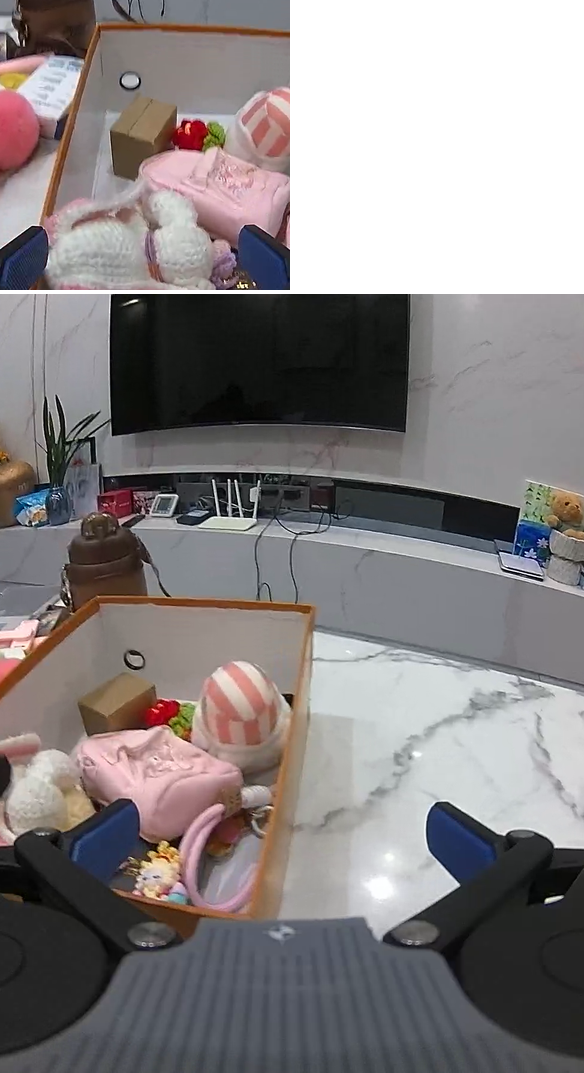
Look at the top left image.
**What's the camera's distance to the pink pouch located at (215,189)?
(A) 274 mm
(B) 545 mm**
A

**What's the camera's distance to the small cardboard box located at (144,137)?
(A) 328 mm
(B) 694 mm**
A

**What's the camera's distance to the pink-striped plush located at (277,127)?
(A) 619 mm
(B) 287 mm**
B

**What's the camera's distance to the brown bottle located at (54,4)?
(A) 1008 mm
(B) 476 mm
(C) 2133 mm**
B

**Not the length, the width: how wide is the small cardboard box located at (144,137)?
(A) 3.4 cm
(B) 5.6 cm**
B

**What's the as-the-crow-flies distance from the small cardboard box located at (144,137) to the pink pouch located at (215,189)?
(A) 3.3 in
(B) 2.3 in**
A

